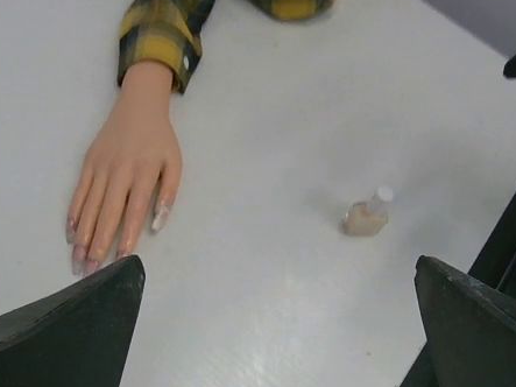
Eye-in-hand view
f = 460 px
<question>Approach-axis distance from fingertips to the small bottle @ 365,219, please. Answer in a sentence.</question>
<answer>The forward offset of the small bottle @ 365,219 from the gripper's fingertips along the approach axis is 19.2 centimetres.</answer>
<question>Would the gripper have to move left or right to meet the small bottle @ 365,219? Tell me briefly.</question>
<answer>The small bottle @ 365,219 lies to the gripper's right.</answer>
